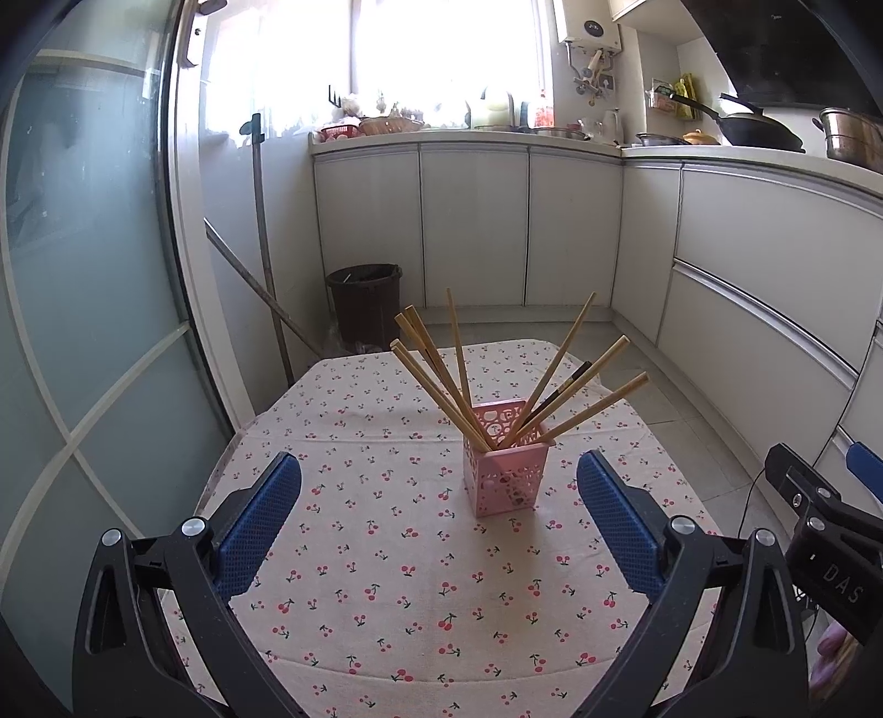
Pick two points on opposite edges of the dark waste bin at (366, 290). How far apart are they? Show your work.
True size ≈ 21.5 cm
Opposite edges: (335, 311), (399, 305)
Size in the image = √((399 − 335)² + (311 − 305)²) = 64 px
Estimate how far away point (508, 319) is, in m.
1.400
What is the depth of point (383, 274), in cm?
122.7
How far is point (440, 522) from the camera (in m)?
0.336
